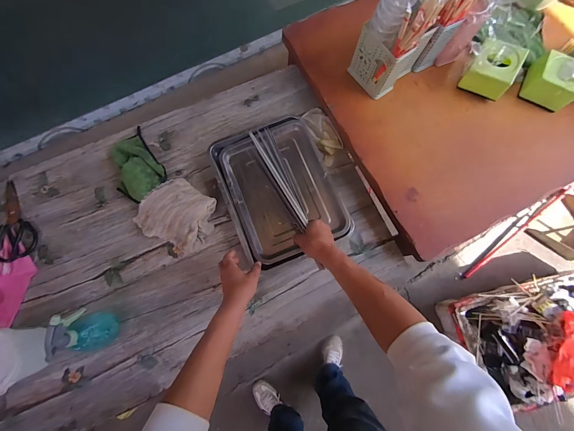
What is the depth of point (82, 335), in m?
0.548
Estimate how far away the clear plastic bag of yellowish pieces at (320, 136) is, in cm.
78.0
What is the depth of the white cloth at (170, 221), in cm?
70.3
